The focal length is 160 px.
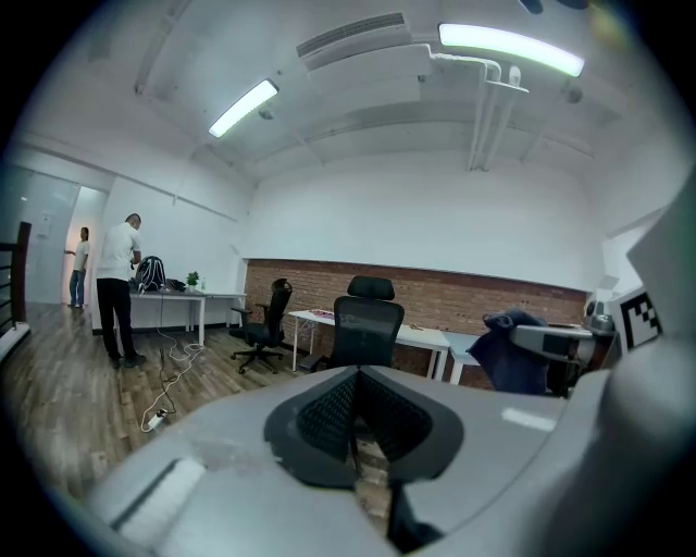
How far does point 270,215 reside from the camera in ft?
8.334

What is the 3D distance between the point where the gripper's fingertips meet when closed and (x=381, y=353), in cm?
107.2

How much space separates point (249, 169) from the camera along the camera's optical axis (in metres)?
2.368

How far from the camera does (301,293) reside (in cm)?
235.2

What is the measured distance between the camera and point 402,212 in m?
1.770

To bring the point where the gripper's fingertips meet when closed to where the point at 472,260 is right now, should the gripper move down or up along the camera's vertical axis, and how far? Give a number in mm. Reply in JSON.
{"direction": "up", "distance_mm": 339}

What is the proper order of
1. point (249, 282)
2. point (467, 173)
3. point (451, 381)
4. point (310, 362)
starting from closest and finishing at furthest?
1. point (310, 362)
2. point (451, 381)
3. point (467, 173)
4. point (249, 282)

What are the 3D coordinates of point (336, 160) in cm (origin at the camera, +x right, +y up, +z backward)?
(-27.8, 196.1, -214.2)

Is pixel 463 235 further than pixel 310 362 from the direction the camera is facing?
Yes

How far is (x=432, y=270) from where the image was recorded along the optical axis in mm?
1688

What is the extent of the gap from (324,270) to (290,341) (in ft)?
4.004

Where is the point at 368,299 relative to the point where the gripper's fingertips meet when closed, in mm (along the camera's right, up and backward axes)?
(92, -36, -1093)

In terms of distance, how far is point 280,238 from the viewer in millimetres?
2409

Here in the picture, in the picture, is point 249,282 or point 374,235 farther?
point 249,282

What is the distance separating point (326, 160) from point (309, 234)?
4.074 ft

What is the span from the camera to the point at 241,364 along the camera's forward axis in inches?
58.42

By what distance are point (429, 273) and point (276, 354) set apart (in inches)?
84.37

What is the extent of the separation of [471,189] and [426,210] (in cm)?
61.6

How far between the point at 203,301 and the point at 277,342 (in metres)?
1.226

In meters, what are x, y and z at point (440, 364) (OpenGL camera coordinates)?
(0.690, -0.619, -1.154)

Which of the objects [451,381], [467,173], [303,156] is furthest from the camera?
[303,156]

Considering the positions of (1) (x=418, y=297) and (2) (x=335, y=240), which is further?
(2) (x=335, y=240)

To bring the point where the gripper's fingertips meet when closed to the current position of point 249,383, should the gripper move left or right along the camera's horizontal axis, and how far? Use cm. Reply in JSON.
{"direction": "left", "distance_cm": 106.7}

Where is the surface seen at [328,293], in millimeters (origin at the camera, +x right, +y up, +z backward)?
(-347, -76, -2194)

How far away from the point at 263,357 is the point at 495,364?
2.149m

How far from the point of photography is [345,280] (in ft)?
6.963

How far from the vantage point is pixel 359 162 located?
2002 mm
